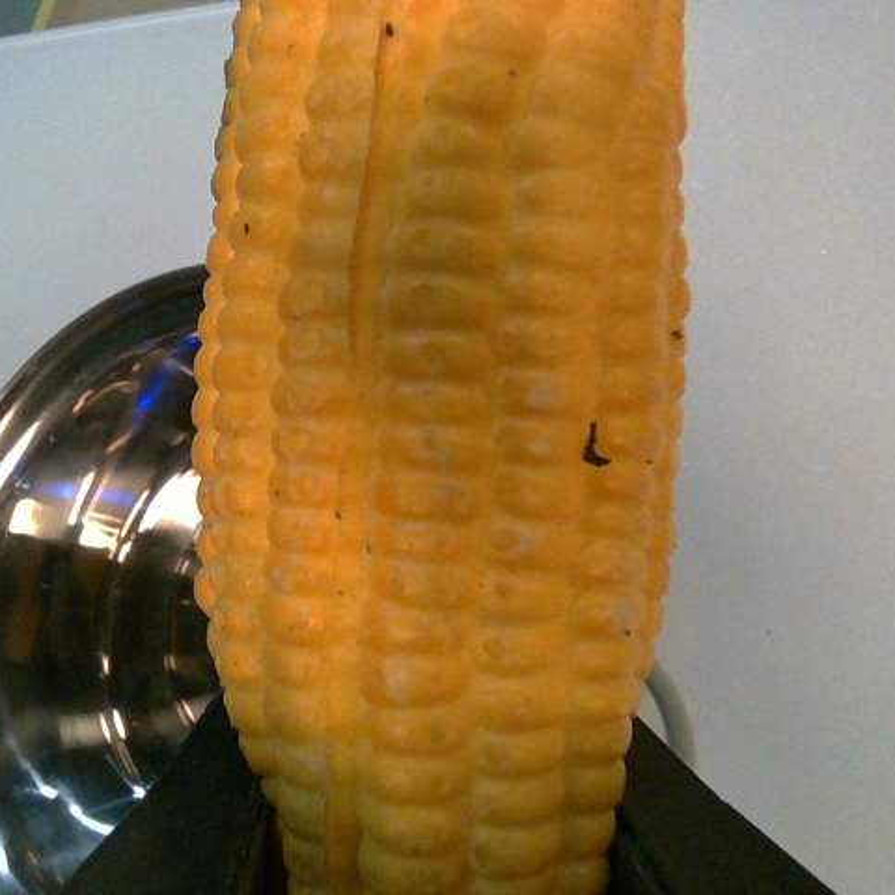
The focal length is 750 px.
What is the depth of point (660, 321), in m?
0.065
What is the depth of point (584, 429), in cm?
6.2
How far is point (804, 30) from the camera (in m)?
0.346
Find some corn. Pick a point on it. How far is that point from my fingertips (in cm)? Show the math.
Where the fingertips would meet: at (400, 623), depth: about 10.0 cm
Corn: at (439, 418), depth: about 6.2 cm
Ahead = object depth - fingertip depth = 6.2 - 10.0 = -3.8 cm
Right of the fingertips: about 0.0 cm
Down from the fingertips: about -2.6 cm
Total distance = sqrt(ahead^2 + right^2 + down^2) = sqrt((-3.8)^2 + 0.0^2 + (-2.6)^2) = 4.6 cm
